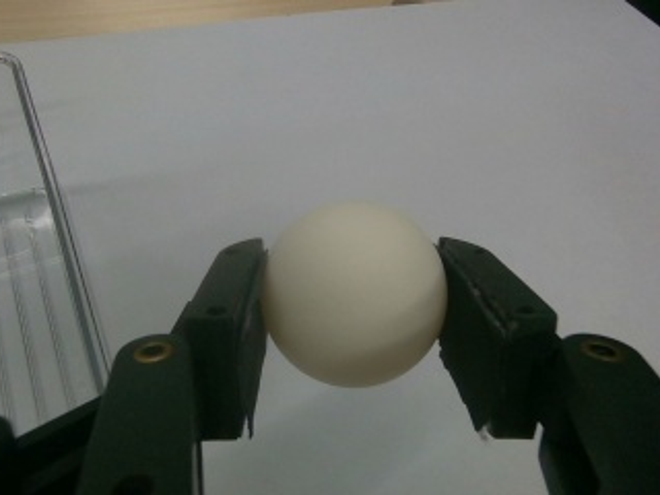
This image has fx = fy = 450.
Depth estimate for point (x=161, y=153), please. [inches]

9.5

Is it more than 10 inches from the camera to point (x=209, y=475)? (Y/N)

N

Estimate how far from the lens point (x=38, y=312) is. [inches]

7.1

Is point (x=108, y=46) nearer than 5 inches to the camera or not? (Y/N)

N

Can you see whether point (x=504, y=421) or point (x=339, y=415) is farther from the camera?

point (x=339, y=415)

